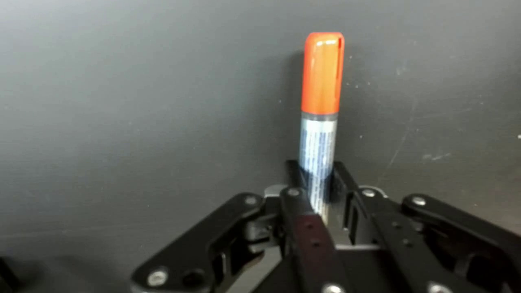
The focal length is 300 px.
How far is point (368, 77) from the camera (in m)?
0.172
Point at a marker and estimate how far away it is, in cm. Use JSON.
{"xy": [324, 43], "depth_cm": 13.6}
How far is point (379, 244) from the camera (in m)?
0.097
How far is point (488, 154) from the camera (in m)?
0.190
